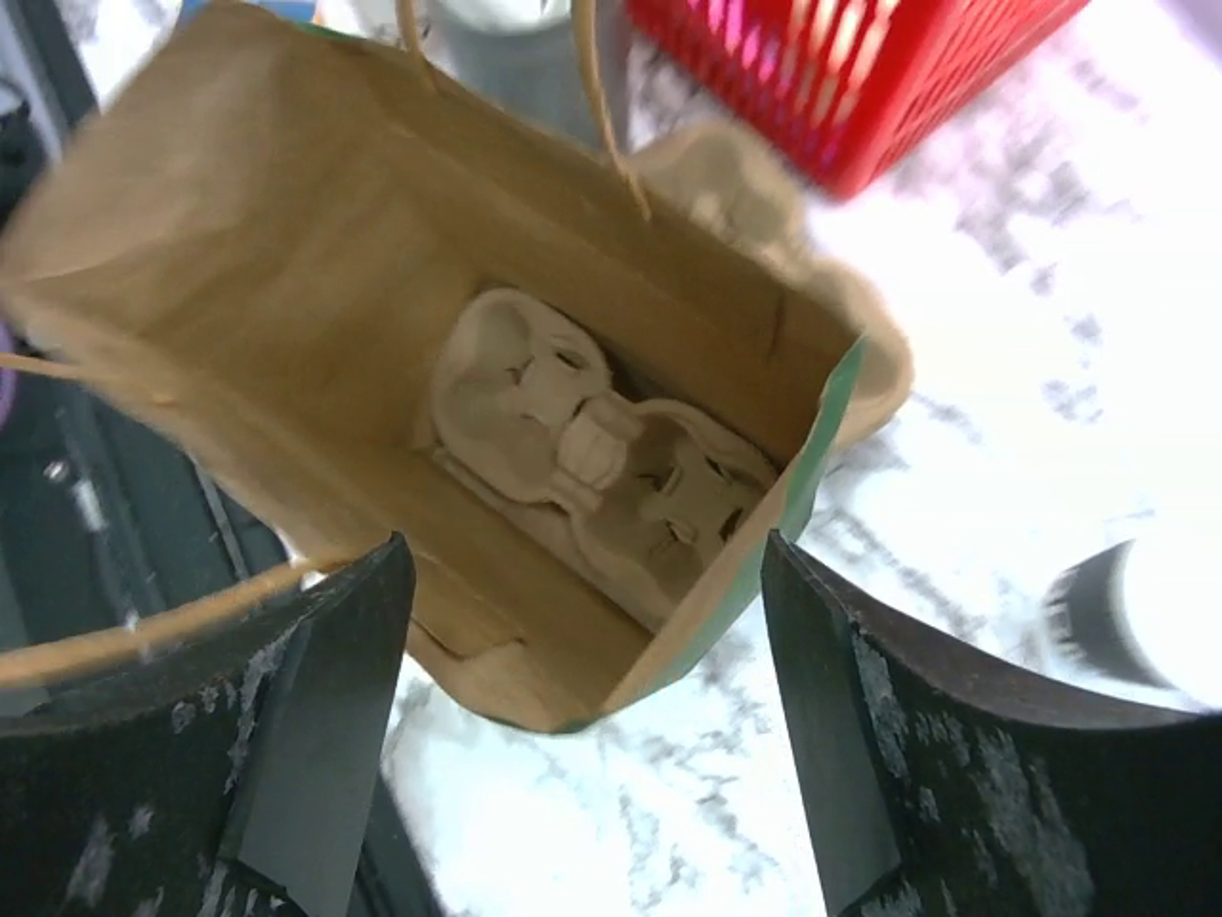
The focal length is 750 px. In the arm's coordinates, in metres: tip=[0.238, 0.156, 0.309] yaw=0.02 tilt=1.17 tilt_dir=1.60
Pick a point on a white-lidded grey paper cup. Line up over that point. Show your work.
White-lidded grey paper cup: at (524, 67)
Spot straight below the gripper: (624, 646)
Offset right in the picture ≈ -0.043 m
Offset up in the picture ≈ 0.283 m
Picture right, in the arm's axes = (cos(yaw), sin(yaw)) = (cos(0.02), sin(0.02)) = (1.000, 0.020)
Picture up, in the arm's axes = (-sin(yaw), cos(yaw)) = (-0.020, 1.000)
Move = offset right × picture right + offset up × picture up = -0.043 × (1.000, 0.020) + 0.283 × (-0.020, 1.000) = (-0.049, 0.282) m
Target = tip + move = (0.238, 0.156) + (-0.049, 0.282) = (0.189, 0.438) m
Length of the move = √((-0.049)² + 0.282²) = 0.286 m
Already lined up (within 0.02 m)? 0.286 ≥ 0.02, so no
